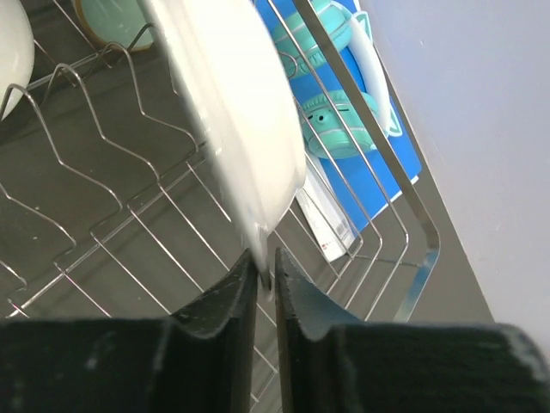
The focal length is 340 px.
**Question:** Please tell me the depth of the white plate located at <15, 33> as seen from the camera. Reply in plain English.
**Answer:** Looking through the camera, the white plate located at <15, 33> is about 0.183 m away.

**Question:** Tell me if the white plate located at <15, 33> is further right than the fingers. Write 1 for yes and 0 for no.
**Answer:** 0

